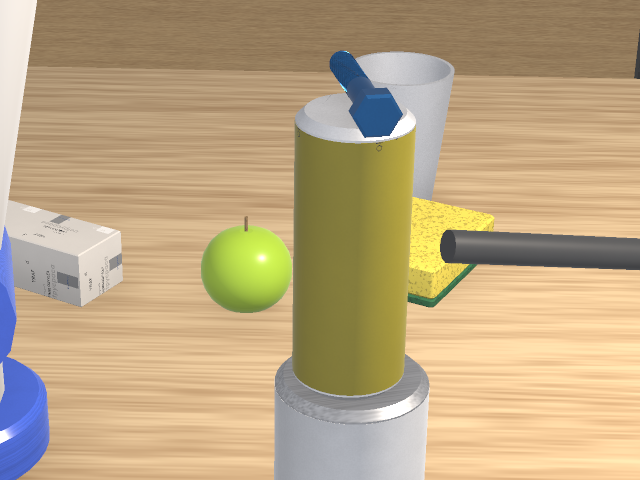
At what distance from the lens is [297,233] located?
2.122 ft

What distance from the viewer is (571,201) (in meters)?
1.154

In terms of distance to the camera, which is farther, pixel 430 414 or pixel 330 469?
pixel 430 414

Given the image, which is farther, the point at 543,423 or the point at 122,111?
the point at 122,111

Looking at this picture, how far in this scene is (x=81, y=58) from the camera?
161.27 inches

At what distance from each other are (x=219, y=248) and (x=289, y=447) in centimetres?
28.9

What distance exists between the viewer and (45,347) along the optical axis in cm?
92.9

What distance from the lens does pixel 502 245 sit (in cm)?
92.8

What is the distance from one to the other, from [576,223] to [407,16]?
11.406 ft

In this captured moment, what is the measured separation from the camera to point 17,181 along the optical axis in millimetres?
1171

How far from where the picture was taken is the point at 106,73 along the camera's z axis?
1416 mm

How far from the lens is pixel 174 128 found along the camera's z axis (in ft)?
4.215

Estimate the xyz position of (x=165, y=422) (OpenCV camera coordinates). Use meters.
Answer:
(-0.091, 0.107, 0.852)

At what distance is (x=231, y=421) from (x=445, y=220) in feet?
0.882

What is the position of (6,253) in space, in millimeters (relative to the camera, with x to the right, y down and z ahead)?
(-170, 7, 788)

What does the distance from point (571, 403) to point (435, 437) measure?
0.309 feet

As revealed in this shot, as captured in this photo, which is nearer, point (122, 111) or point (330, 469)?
point (330, 469)
